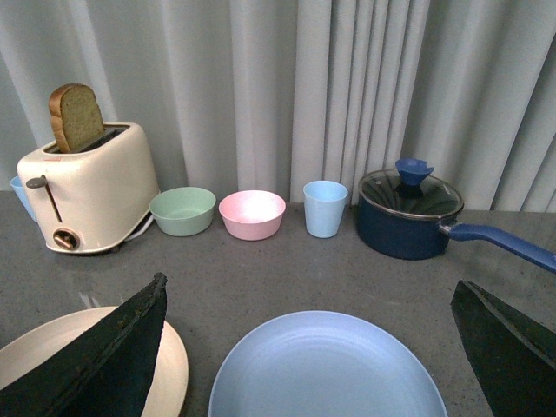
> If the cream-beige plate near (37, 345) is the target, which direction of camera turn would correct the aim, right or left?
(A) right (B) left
B
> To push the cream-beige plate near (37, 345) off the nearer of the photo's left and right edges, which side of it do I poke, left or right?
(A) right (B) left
A
